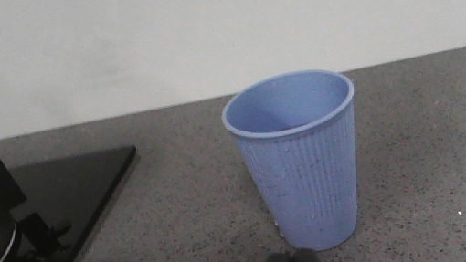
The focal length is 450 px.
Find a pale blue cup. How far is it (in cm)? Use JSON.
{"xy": [297, 159], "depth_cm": 25.1}
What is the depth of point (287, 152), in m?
0.248
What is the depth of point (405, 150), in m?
0.385
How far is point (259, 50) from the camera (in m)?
0.531
